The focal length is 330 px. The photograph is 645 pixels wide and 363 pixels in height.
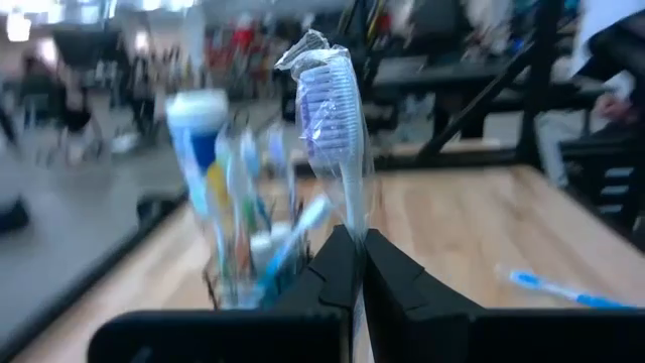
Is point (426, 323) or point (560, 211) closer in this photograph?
point (426, 323)

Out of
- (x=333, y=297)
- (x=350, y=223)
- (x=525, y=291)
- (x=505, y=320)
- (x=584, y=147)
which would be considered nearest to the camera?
(x=505, y=320)

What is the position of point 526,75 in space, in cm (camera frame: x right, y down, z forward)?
(35.9, -19.5, 57.6)

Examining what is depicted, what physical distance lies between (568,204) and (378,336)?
0.554 meters

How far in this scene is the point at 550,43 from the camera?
54.3cm

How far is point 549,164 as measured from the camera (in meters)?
0.584

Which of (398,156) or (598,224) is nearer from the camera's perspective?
(598,224)

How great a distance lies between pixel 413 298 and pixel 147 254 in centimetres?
50.0

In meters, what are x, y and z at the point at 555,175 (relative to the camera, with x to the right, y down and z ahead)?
(0.407, -0.015, 0.570)

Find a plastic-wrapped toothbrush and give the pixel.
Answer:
(335, 120)

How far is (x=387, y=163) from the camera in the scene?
0.672 meters

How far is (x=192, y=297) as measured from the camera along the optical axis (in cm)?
38.6

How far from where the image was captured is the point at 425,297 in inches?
2.42

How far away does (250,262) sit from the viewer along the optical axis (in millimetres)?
294

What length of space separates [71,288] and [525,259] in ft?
1.863

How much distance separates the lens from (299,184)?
652 millimetres

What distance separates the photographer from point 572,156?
63.1cm

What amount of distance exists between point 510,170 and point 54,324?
0.731 meters
